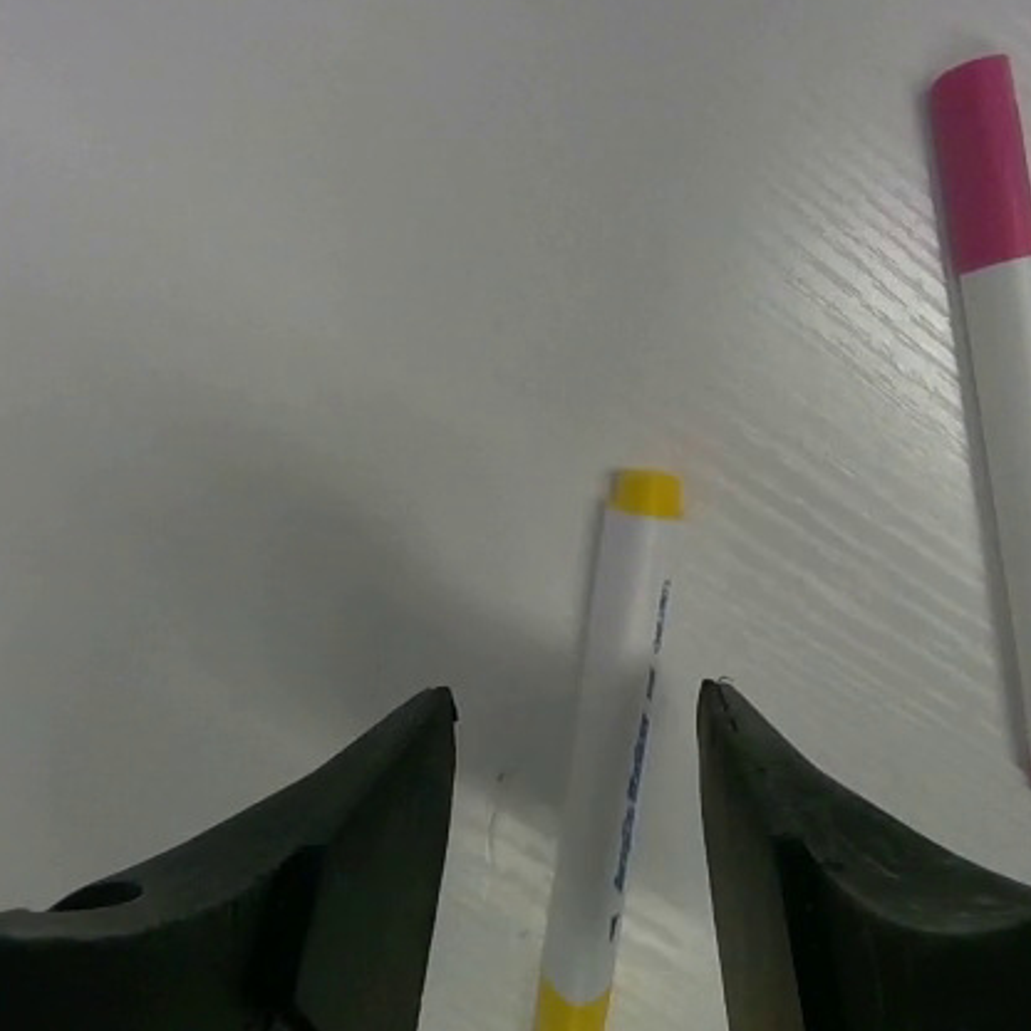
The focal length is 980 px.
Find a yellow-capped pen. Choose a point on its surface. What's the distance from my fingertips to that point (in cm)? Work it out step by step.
Where the fingertips would meet: at (575, 709), depth: about 14.9 cm
Yellow-capped pen: at (630, 601), depth: about 16.4 cm
Forward = object depth - fingertip depth = 16.4 - 14.9 = 1.5 cm
Right of the fingertips: about 0.9 cm
Down from the fingertips: about -1.6 cm
Straight-line distance = sqrt(forward^2 + right^2 + down^2) = sqrt(1.5^2 + 0.9^2 + (-1.6)^2) = 2.4 cm
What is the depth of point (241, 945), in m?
0.067
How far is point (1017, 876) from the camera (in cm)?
17.5
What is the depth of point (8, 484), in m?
0.159
